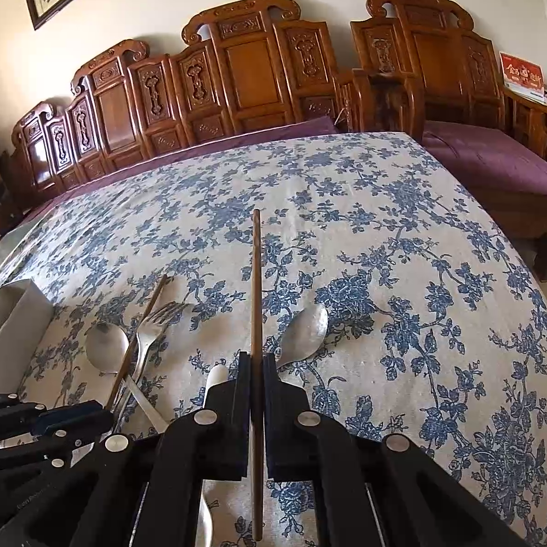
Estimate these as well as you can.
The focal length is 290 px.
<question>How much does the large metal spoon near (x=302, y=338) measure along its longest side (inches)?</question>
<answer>That's around 2 in.</answer>
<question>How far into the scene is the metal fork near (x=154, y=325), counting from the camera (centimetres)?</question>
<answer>Around 23 cm.</answer>
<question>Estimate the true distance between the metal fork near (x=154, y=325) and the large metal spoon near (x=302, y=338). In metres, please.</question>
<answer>Approximately 0.13 m.</answer>
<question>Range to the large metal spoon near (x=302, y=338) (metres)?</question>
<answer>The depth is 0.19 m.</answer>
